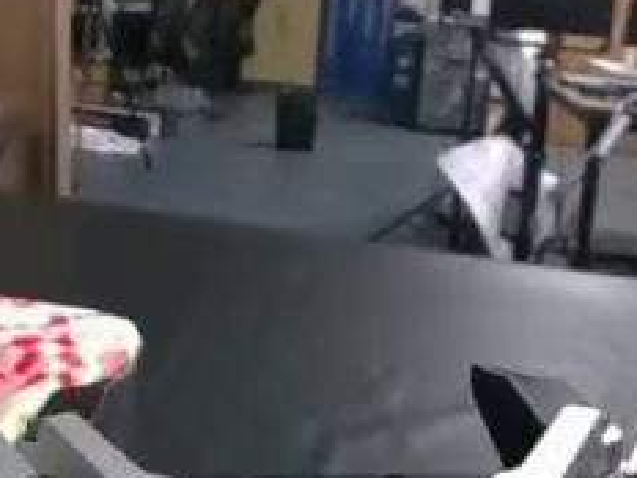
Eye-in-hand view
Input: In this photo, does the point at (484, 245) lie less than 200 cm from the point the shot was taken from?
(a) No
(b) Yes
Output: a
